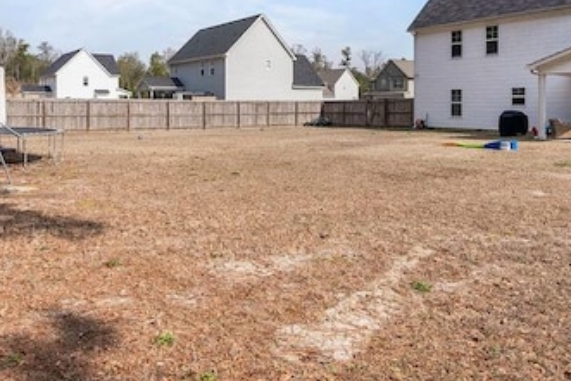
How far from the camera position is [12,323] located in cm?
434

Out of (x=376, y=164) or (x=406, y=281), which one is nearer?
(x=406, y=281)

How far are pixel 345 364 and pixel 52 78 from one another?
180 feet

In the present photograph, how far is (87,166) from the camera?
1381 centimetres

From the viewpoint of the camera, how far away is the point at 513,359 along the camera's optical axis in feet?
12.3

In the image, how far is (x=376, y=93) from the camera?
65567 millimetres

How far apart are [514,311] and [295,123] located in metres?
30.4

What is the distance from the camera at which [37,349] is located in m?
3.91

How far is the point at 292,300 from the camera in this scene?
483 centimetres

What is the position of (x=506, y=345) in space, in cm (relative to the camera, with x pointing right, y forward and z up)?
(146, 396, -101)

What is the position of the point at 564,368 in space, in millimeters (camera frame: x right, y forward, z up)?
(1690, 3636, -1060)

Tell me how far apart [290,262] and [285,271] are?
0.90 ft

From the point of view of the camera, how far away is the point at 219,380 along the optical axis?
11.5ft

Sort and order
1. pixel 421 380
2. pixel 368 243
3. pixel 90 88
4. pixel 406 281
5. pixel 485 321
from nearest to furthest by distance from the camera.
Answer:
pixel 421 380 → pixel 485 321 → pixel 406 281 → pixel 368 243 → pixel 90 88

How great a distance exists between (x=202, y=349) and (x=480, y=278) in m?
2.70

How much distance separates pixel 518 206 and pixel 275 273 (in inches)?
185

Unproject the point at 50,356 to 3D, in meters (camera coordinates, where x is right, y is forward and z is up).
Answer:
(-1.46, 3.81, -1.02)

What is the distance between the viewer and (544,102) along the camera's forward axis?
21597mm

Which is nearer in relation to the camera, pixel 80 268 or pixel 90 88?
pixel 80 268

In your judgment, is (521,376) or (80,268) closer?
(521,376)

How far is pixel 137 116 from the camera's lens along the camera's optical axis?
30.2 metres

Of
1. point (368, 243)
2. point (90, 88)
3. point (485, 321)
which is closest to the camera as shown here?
point (485, 321)

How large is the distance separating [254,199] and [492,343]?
575 cm
